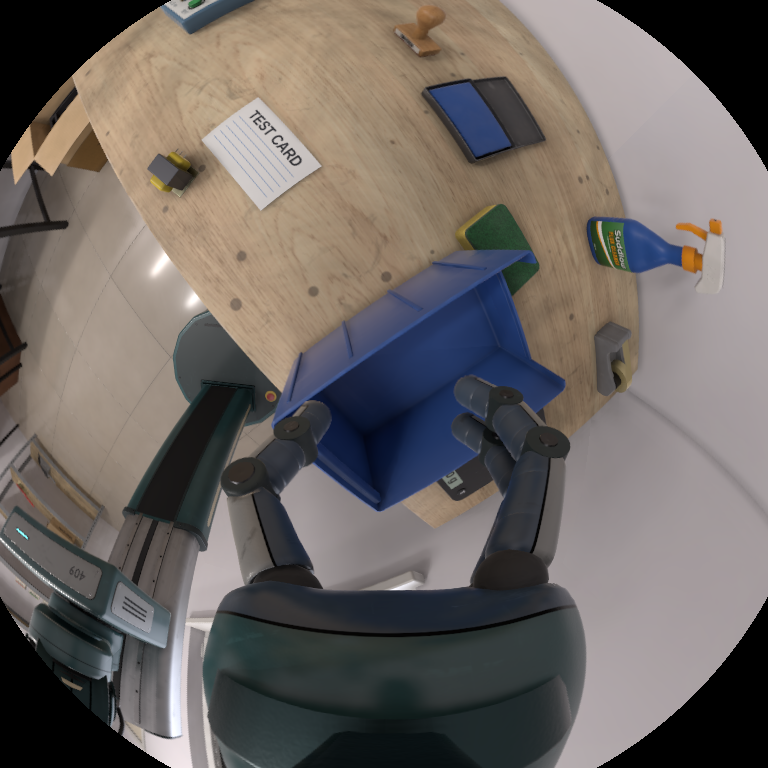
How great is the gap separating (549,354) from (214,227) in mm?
481

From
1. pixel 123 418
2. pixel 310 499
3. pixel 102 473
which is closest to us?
pixel 310 499

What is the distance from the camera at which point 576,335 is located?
1.172ft

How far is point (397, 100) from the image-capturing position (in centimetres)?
16.9

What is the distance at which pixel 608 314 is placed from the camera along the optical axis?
35.3 centimetres

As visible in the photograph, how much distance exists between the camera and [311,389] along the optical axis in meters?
0.181

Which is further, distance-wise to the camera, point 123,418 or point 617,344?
point 123,418

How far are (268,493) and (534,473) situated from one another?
0.075 metres

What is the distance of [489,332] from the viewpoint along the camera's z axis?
318 millimetres

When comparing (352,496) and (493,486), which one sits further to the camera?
(352,496)

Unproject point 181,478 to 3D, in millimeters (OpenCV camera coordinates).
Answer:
(-511, 238, 501)

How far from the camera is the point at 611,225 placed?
223 millimetres

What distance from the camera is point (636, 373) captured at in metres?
0.468

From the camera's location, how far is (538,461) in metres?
0.060

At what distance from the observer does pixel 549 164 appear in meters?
0.221

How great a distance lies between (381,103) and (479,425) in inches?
12.91

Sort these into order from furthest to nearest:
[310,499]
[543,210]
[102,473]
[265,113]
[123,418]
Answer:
[102,473] > [123,418] > [310,499] > [543,210] > [265,113]

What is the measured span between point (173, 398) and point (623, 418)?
1915 mm

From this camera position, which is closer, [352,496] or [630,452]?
[630,452]

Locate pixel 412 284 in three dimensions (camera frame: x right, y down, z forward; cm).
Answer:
(2.8, -9.7, 24.4)

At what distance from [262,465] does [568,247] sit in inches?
17.09

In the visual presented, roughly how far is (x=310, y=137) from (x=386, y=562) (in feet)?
2.818

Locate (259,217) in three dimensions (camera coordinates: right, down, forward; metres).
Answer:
(-0.126, -0.169, 0.210)
